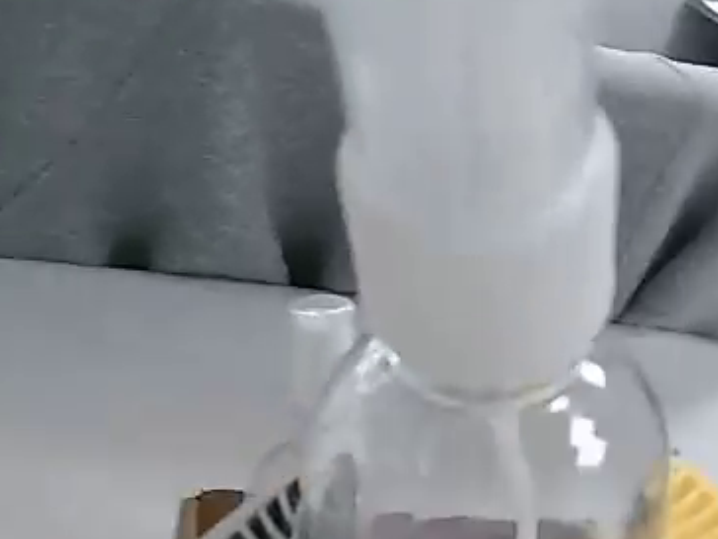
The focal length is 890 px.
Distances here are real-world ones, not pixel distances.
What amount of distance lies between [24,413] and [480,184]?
36.7 centimetres

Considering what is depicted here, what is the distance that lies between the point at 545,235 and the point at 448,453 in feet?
0.092

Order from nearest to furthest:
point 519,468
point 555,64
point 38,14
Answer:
1. point 555,64
2. point 519,468
3. point 38,14

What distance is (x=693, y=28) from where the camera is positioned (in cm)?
215.0

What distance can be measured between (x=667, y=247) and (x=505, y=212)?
1.532 feet

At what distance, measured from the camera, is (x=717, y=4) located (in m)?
2.037

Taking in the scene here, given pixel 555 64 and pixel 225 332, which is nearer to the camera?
pixel 555 64

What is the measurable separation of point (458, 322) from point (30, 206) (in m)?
0.420

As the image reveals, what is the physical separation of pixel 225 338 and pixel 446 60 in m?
0.416

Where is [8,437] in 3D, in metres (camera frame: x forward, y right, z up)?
(0.387, -0.144, -0.070)

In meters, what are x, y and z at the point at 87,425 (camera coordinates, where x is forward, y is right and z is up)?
(0.402, -0.117, -0.068)

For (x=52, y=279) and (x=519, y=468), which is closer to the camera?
(x=519, y=468)

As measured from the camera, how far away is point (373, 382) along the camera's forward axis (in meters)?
0.099

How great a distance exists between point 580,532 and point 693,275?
464 millimetres

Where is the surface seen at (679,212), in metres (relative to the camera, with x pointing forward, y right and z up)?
(0.491, 0.182, 0.033)

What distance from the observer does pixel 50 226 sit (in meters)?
0.474

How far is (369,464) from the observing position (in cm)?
10.0

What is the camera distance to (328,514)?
0.348 feet

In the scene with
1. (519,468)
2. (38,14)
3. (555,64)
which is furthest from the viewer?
(38,14)

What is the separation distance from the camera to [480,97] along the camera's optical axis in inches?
2.75

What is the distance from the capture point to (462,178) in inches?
2.93

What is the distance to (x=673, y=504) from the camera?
0.104 meters

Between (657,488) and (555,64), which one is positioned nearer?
(555,64)
